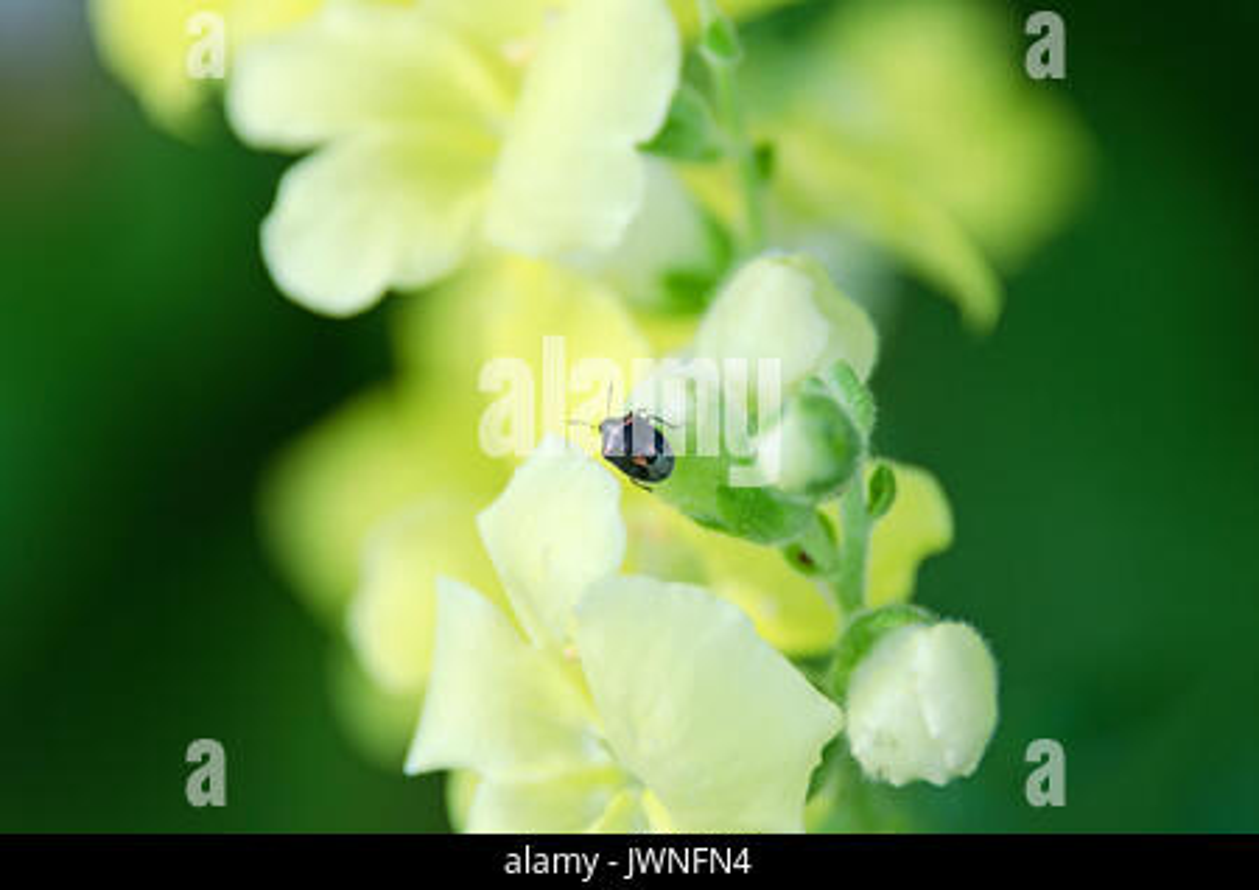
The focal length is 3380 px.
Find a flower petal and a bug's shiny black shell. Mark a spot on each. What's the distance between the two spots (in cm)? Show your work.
Flower petal: pixel (700, 706), depth ≈ 19.0 cm
Bug's shiny black shell: pixel (636, 449), depth ≈ 19.7 cm
Gap in the image plane ≈ 1.5 cm
Depth gap = 19.7 − 19.0 = 0.7 cm
Straight-line distance = √(gap in the image plane² + depth gap²) = √(1.5² + 0.7²) = 1.7 cm
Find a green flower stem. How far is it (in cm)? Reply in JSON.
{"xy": [851, 549], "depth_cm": 20.4}
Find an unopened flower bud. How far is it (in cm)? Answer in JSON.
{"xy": [921, 703], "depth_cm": 19.5}
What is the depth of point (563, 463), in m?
0.199
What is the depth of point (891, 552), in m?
0.220
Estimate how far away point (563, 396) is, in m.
0.227
